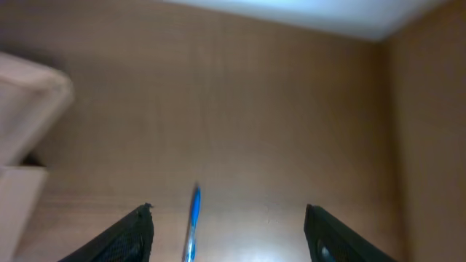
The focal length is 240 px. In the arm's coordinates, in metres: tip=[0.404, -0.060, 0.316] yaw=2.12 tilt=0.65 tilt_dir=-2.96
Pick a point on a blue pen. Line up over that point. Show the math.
Blue pen: at (190, 248)
Going straight down, the gripper lands at: (181, 181)
Offset right in the image ≈ 0.019 m
Offset up in the image ≈ -0.110 m
Image right, in the arm's axes = (cos(yaw), sin(yaw)) = (cos(2.12), sin(2.12)) = (-0.522, 0.853)
Image up, in the arm's axes = (-sin(yaw), cos(yaw)) = (-0.853, -0.522)
Move = offset right * image right + offset up * image up = 0.019 * (-0.522, 0.853) + (-0.110) * (-0.853, -0.522) = (0.084, 0.074) m
New position = tip + move = (0.404, -0.060) + (0.084, 0.074) = (0.488, 0.014) m
Length of the move = sqrt(0.084^2 + 0.074^2) = 0.112 m
Lined up before moving (within 0.02 m)? 0.112 >= 0.02, so no
